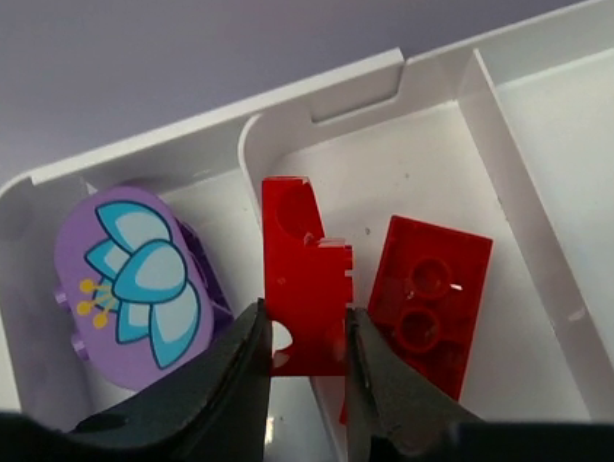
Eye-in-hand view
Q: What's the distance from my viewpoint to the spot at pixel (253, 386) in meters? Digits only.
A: 0.117
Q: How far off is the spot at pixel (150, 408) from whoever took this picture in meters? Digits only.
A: 0.081
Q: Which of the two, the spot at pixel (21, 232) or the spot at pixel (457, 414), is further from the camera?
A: spot at pixel (21, 232)
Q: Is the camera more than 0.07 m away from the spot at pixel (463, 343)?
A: yes
